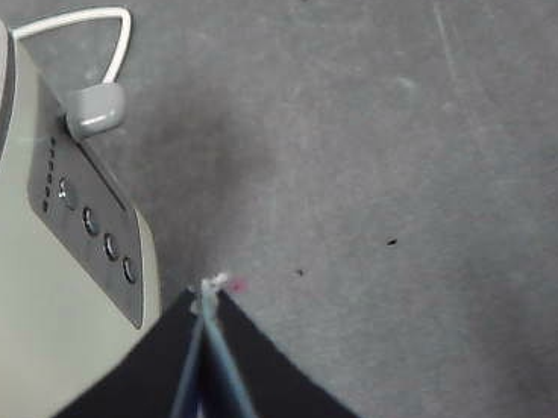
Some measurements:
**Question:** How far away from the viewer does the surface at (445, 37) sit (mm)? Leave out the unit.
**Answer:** 460

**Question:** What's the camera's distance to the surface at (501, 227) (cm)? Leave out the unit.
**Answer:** 36.4

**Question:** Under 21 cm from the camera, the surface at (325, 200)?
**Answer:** No

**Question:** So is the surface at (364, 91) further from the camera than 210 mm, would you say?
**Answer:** Yes

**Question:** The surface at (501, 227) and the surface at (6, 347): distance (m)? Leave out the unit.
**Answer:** 0.246

